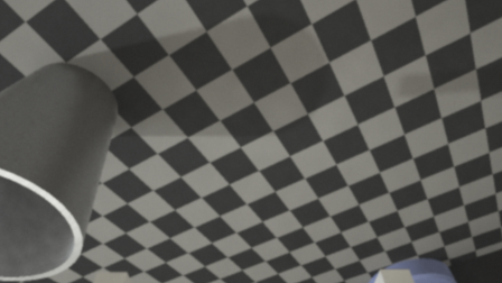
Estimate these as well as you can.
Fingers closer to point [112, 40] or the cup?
The cup.
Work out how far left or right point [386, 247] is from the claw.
Right 127 mm.
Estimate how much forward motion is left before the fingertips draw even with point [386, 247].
About 128 mm.
